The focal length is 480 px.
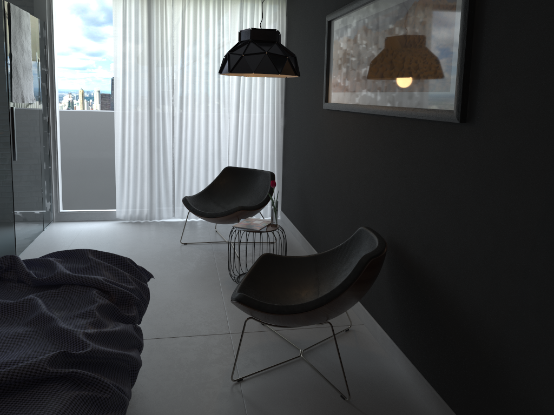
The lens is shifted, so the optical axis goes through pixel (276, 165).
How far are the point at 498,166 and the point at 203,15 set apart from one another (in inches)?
161

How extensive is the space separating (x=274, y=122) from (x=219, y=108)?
632 millimetres

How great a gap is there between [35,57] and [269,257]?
3211mm

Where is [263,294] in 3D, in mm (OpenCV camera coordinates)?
(-75, 734, 2698)

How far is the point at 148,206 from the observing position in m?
5.31

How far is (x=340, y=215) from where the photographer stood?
3.52 metres

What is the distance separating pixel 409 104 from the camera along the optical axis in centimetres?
245

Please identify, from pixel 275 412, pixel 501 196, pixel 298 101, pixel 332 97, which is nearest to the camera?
pixel 501 196

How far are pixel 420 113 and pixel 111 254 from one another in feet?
5.43

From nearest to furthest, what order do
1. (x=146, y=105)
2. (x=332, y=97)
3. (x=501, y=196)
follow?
1. (x=501, y=196)
2. (x=332, y=97)
3. (x=146, y=105)

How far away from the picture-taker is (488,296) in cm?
182

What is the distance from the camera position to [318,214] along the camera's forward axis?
13.3 feet

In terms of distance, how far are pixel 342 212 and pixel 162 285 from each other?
145 centimetres

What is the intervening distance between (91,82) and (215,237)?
7.02ft

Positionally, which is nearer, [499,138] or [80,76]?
[499,138]

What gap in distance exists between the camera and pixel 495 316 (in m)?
1.78

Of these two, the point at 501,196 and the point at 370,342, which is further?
the point at 370,342

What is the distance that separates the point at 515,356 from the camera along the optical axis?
1673mm

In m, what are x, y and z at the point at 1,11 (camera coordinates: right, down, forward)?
(-2.15, -1.20, 3.74)

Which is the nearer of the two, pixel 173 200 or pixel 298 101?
pixel 298 101

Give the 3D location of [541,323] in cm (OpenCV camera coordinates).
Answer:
(86, 52, 156)

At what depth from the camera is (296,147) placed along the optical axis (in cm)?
486

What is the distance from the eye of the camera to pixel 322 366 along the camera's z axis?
2.55m
